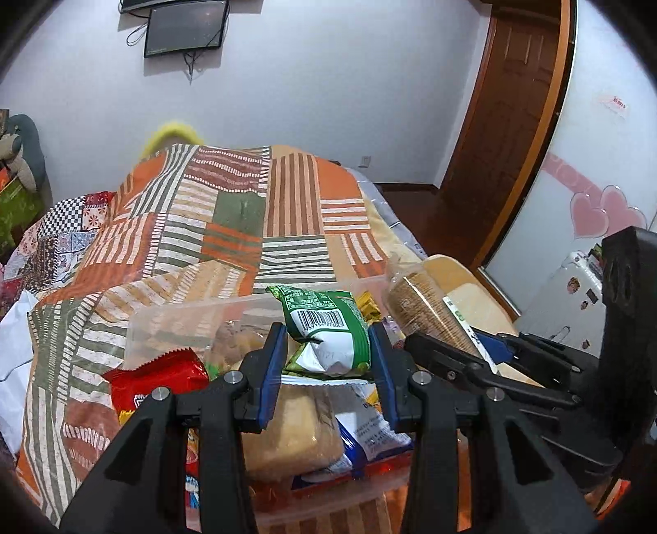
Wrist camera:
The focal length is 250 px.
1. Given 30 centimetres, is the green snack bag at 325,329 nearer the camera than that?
yes
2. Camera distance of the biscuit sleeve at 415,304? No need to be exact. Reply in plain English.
14 centimetres from the camera.
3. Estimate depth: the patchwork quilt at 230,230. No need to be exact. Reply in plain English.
Estimated at 45 centimetres.
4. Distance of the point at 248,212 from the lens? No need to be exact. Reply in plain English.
Its depth is about 49 centimetres.
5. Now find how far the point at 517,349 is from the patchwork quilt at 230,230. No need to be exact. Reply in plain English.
About 46 centimetres apart.
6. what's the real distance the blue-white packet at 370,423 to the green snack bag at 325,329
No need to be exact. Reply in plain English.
Approximately 8 centimetres.
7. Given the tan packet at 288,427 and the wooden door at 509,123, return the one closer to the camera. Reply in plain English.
The tan packet is in front.
